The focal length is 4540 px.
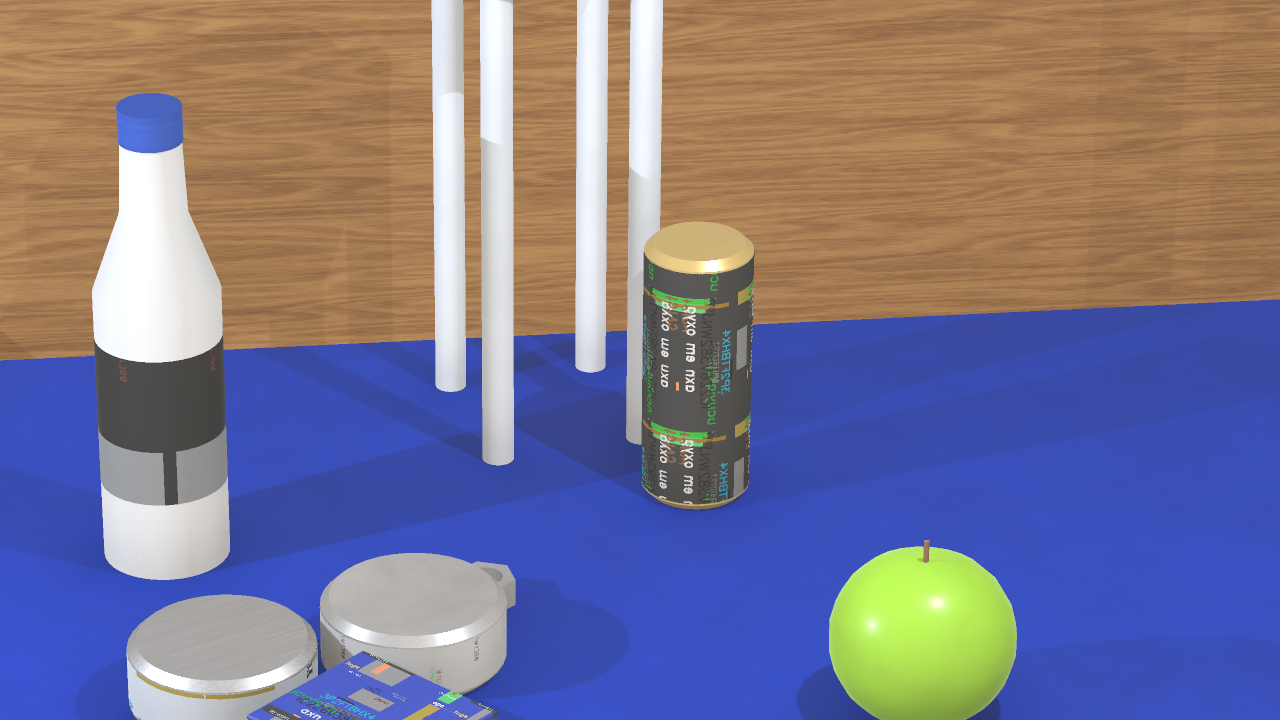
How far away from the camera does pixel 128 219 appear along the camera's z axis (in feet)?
6.83

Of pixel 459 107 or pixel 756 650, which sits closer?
pixel 756 650

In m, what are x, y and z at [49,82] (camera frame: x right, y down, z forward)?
(-0.321, -0.151, 2.469)

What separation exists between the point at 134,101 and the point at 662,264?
267 mm

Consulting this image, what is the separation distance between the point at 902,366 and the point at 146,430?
0.44m

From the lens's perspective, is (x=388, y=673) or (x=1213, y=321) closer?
(x=388, y=673)

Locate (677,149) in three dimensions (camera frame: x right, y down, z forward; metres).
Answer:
(0.021, -0.118, 2.535)

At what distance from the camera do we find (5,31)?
96.56 inches

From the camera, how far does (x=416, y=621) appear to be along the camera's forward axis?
2.04 m

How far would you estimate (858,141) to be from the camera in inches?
100.30

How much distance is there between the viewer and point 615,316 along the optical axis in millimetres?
2577

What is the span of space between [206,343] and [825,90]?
21.38 inches

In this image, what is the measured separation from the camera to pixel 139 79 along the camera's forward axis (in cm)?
247.5

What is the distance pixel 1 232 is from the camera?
250.5 cm

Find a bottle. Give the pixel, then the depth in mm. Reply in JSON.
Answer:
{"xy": [159, 363], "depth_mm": 2096}

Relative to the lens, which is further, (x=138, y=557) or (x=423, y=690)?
(x=138, y=557)

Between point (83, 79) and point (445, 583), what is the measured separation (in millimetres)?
517

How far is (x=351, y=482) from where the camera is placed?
223.6 centimetres
